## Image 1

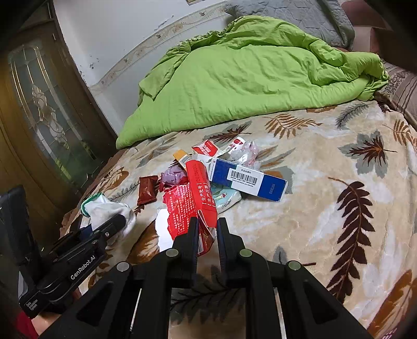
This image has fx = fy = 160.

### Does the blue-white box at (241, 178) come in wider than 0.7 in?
Yes

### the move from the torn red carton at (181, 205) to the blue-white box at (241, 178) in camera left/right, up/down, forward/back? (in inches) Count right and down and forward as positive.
2.9, -1.2, 1.8

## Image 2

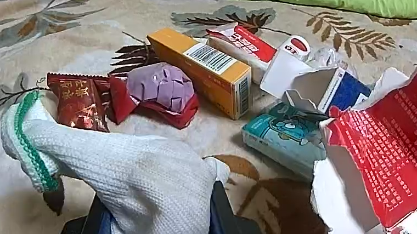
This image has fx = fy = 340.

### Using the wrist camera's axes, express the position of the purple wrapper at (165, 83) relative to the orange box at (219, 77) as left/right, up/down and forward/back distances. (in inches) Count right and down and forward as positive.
-1.7, 0.2, 0.1

